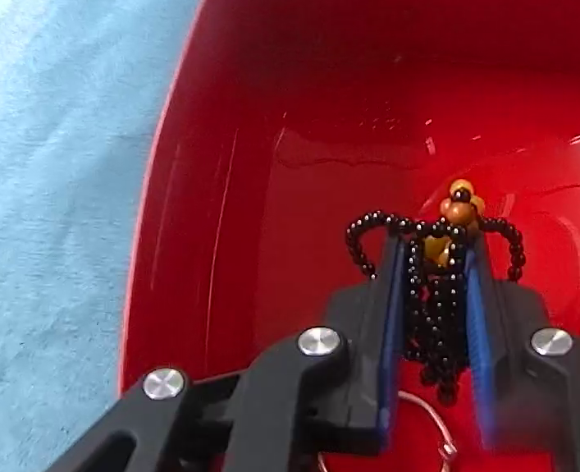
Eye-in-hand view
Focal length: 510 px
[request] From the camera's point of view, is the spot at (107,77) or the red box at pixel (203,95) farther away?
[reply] the spot at (107,77)
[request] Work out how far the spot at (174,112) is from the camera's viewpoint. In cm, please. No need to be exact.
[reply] 14 centimetres
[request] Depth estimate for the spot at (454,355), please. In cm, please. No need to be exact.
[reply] 11 centimetres
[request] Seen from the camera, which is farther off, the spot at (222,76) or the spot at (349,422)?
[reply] the spot at (222,76)
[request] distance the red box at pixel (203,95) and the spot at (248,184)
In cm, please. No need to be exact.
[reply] 5 centimetres
